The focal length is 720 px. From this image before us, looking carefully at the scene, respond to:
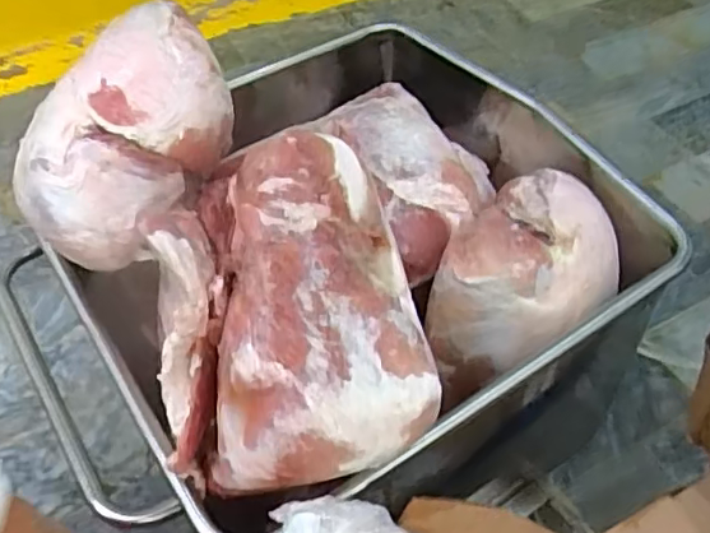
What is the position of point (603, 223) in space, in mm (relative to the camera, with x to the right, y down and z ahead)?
(304, -52, 880)

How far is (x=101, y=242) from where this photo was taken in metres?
0.742

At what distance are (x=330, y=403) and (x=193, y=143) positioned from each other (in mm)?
319

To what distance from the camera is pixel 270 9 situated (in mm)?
2441

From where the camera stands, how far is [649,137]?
79.39 inches

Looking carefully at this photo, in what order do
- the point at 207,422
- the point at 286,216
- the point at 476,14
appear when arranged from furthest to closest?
the point at 476,14, the point at 207,422, the point at 286,216

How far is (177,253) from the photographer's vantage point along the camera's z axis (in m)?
0.635

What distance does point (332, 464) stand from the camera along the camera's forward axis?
0.630 metres

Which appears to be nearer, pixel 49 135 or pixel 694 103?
pixel 49 135

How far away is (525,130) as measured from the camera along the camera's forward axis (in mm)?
1136

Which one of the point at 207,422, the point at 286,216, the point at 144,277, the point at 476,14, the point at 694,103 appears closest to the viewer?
the point at 286,216

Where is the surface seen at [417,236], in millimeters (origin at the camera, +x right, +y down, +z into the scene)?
(78, -38, 904)

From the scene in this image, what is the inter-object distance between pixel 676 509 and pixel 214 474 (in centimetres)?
52.6

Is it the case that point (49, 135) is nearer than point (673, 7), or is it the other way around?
point (49, 135)

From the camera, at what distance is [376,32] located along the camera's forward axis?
1.158m

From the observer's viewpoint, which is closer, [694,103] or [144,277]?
[144,277]

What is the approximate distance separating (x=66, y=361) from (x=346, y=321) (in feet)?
3.824

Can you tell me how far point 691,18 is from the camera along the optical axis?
2294mm

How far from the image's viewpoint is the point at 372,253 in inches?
26.64

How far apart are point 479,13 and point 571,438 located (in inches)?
59.67

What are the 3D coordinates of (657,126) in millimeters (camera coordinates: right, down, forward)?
(851, -393, 2028)

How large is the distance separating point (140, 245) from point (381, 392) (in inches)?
12.13

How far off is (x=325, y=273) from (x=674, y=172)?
1.560 metres
